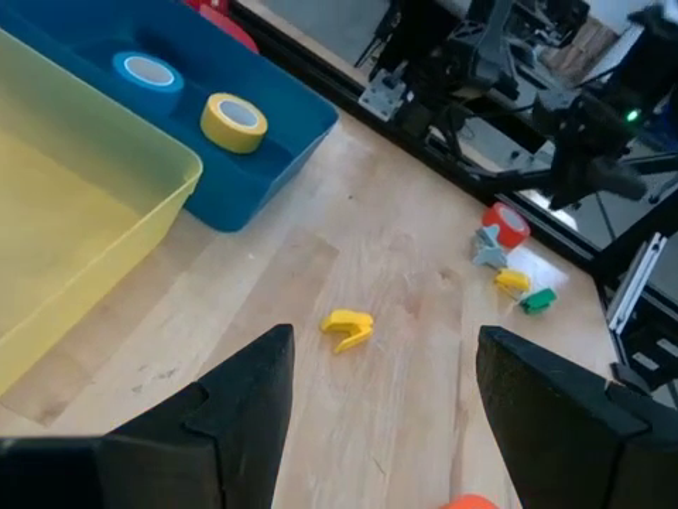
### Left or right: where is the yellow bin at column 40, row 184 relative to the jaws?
Left.

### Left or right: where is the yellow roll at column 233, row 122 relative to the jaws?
Left.

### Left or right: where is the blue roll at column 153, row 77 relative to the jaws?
Left.

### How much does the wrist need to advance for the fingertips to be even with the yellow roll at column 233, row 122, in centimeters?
~34.9 cm.

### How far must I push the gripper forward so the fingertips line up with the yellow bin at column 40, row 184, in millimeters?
~214 mm.

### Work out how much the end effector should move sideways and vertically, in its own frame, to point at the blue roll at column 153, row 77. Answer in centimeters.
18.1 cm to the left, 7.0 cm up.

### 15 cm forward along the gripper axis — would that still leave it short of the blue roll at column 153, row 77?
Yes.

